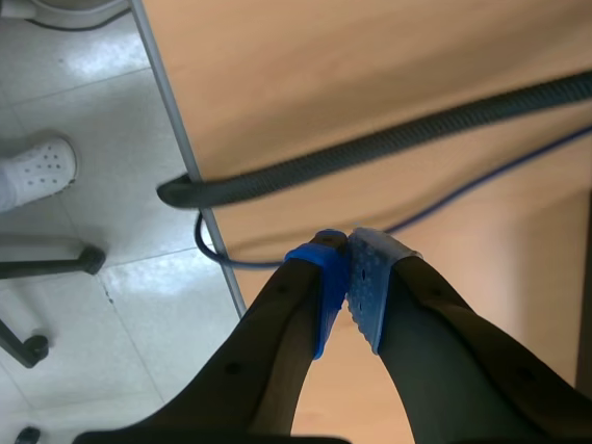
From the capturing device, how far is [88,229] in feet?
3.655

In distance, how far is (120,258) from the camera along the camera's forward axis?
114.5 cm

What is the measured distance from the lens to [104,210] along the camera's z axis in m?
1.088

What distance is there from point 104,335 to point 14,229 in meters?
0.398

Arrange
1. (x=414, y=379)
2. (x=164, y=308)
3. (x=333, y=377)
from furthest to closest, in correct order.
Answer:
(x=164, y=308) > (x=333, y=377) > (x=414, y=379)

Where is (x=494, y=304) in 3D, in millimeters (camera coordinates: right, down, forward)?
(139, 58, 279)

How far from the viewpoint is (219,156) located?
0.244 metres

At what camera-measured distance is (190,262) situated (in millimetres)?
1138

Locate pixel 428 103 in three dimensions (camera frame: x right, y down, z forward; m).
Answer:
(0.074, -0.066, 0.227)

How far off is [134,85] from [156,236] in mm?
386

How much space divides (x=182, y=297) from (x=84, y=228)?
323mm

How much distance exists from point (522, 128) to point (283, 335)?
0.704 ft

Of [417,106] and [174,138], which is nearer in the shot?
[417,106]

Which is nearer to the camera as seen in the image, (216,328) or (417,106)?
(417,106)

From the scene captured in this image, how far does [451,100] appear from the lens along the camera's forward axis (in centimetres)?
22.5

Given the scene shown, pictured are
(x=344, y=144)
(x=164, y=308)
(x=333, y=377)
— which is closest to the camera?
(x=344, y=144)

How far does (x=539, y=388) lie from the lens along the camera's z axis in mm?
62

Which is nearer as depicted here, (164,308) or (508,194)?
(508,194)

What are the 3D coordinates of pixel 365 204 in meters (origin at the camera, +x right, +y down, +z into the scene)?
(0.043, -0.011, 0.252)

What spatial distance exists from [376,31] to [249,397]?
203mm

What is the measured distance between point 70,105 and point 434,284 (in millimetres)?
1090

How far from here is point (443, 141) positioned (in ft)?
0.772

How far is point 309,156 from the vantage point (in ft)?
0.703
